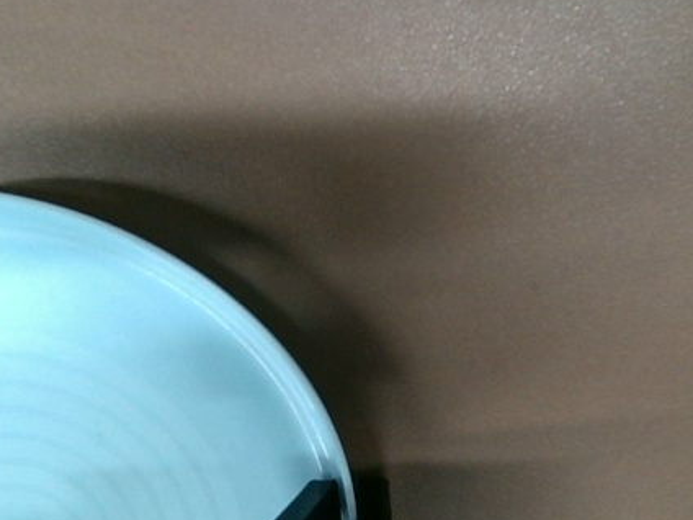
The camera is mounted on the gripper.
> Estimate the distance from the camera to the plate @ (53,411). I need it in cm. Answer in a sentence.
The camera is 15.8 centimetres from the plate @ (53,411).
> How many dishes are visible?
Just one.
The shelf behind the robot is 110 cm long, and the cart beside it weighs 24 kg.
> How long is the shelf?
110 cm
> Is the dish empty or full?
The part of the dish in view is empty.
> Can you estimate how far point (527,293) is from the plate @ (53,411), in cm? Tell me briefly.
Around 11.9 centimetres.
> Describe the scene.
Part of a round, pale blue dish with faint concentric rings is visible at the lower left. It casts a dark shadow on a plain brown surface. A black gripper tip is at its rim near the bottom of the photo.
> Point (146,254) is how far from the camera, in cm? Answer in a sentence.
The depth is 14.4 centimetres.
